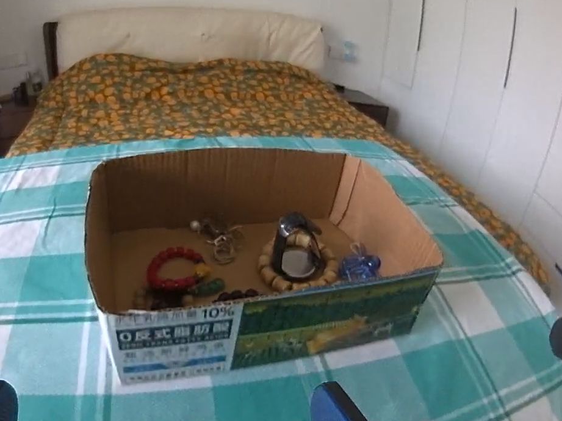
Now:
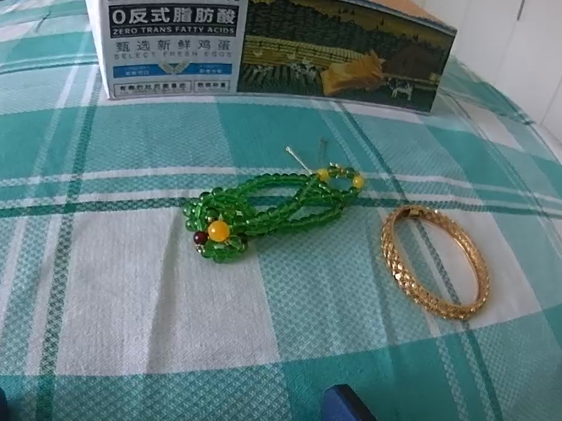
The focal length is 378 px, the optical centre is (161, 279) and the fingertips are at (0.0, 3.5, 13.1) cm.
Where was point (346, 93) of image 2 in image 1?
[330, 348]
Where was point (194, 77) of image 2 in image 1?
[193, 367]
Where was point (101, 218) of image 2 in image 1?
out of view
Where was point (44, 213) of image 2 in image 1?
out of view
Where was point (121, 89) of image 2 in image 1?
[131, 379]
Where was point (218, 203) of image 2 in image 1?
out of view
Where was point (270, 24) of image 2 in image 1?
[261, 323]
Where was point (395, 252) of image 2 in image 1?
out of view
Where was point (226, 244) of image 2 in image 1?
out of view
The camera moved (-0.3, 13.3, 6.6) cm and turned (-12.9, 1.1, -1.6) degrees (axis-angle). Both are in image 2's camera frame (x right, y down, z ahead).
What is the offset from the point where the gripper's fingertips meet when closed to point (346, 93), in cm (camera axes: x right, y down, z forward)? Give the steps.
In image 1: (330, 348)
Lens distortion: too large to triangulate
Depth by eye ≈ 23.1 cm
Right of the camera ≈ 13.7 cm
Down from the camera ≈ -13.8 cm
From the fingertips = (right, down, depth) − fingertips = (13.7, -13.8, 23.1) − (0.0, 3.5, 13.1) = (13.7, -17.3, 10.0) cm
Between the fingers? no
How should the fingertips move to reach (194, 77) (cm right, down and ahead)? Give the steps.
In image 1: (193, 367)
Lens distortion: too large to triangulate
Depth by eye ≈ 21.7 cm
Right of the camera ≈ 2.1 cm
Down from the camera ≈ -13.0 cm
From the fingertips = (right, down, depth) − fingertips = (2.1, -13.0, 21.7) − (0.0, 3.5, 13.1) = (2.1, -16.5, 8.6) cm
Between the fingers? no
